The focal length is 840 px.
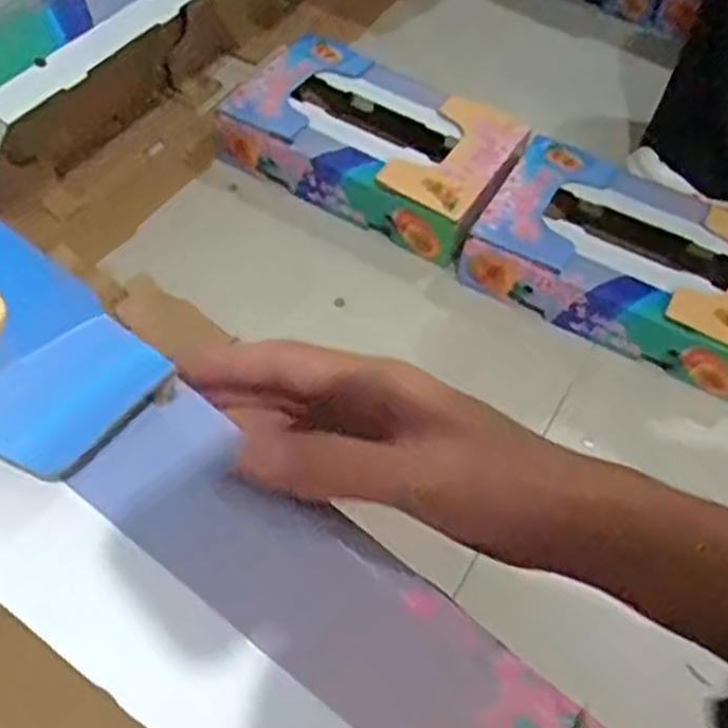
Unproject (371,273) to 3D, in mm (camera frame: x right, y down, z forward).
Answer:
(11, -126, 1173)

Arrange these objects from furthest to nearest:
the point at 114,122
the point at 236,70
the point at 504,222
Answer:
the point at 236,70
the point at 114,122
the point at 504,222

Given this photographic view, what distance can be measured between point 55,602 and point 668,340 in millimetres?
952

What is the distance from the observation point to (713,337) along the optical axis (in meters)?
1.04

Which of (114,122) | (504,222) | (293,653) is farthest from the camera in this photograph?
(114,122)

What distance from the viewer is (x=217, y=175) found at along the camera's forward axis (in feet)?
4.03

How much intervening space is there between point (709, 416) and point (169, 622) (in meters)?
0.99

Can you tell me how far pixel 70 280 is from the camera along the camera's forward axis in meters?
0.28

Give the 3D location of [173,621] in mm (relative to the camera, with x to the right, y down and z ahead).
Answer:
(-59, 79, 258)

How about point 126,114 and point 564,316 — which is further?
point 126,114

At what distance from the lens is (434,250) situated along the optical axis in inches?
46.10

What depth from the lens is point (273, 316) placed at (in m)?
1.12

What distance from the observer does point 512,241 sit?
3.630 feet

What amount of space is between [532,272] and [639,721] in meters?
0.79

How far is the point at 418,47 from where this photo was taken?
150.3 centimetres

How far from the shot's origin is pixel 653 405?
112.1 cm

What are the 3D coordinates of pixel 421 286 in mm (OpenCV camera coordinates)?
(81, -109, 1186)

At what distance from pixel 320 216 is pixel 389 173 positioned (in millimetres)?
117

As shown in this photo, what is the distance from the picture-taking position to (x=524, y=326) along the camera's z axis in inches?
45.57

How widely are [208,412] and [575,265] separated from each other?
0.86 m

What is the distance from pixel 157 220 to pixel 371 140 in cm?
32.6
